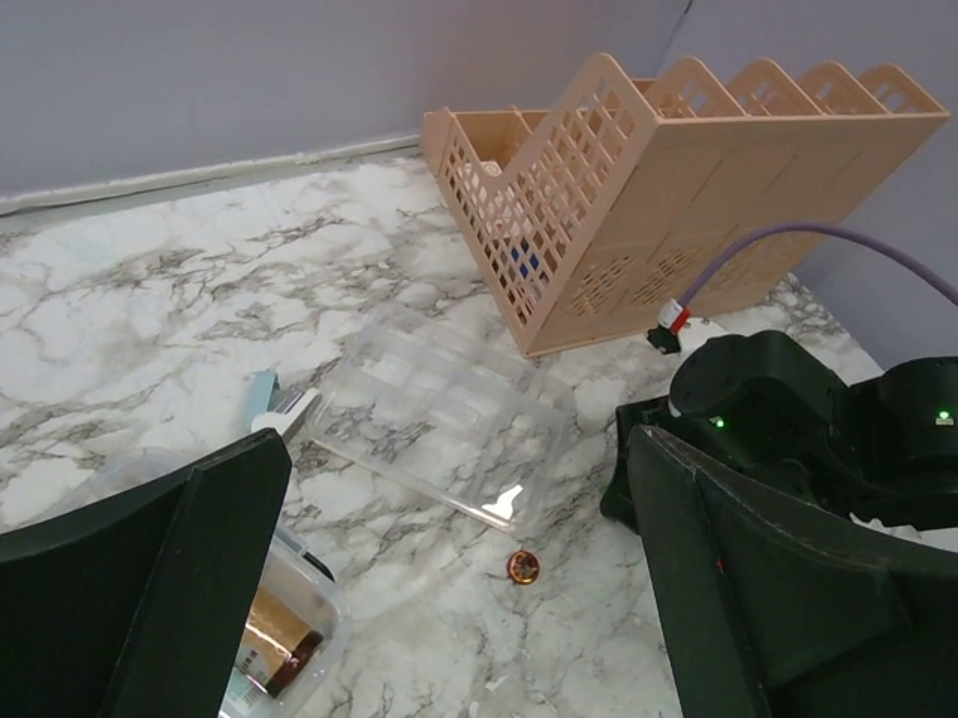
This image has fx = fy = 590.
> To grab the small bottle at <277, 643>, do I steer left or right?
Left.
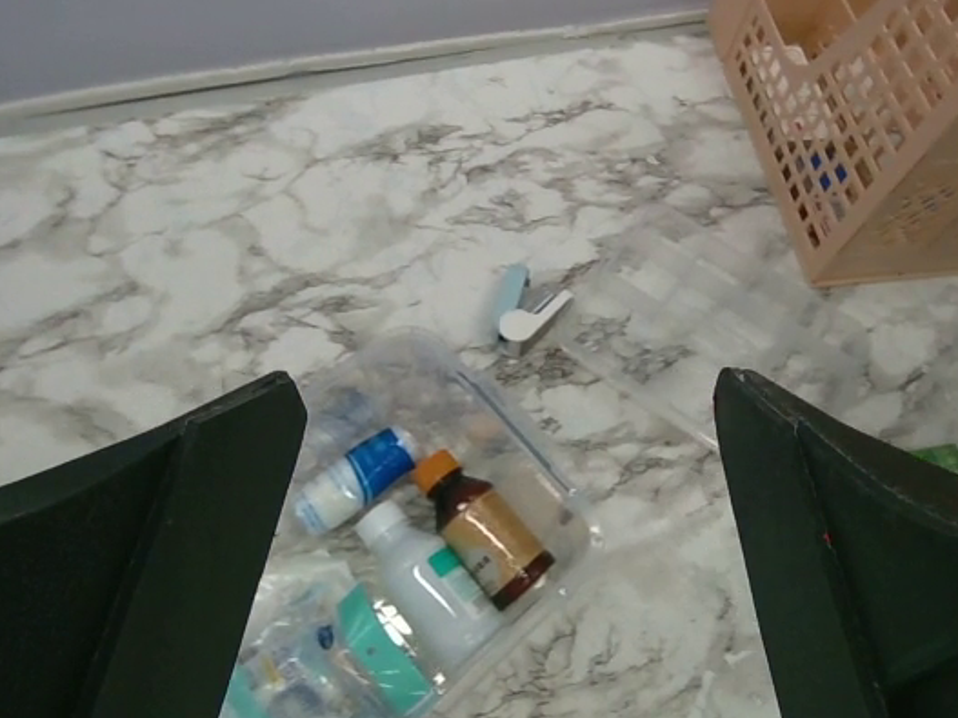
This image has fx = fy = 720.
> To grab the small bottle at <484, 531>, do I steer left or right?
Left.
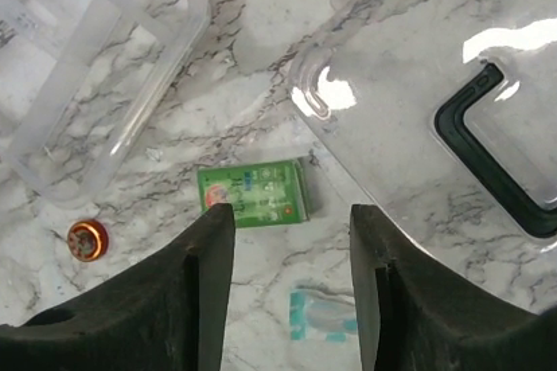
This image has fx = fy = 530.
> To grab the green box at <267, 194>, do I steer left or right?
Left.
